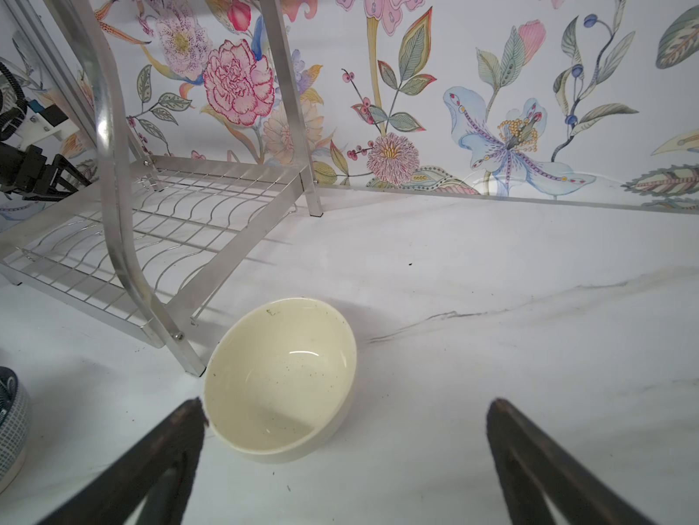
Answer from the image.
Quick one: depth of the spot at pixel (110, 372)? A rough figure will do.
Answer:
30 centimeters
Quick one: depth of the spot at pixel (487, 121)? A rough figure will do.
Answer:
43 centimeters
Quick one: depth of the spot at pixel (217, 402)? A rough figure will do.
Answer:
22 centimeters
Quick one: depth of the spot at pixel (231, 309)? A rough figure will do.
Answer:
34 centimeters
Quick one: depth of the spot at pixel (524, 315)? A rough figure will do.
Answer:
29 centimeters
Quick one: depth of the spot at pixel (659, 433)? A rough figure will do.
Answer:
22 centimeters
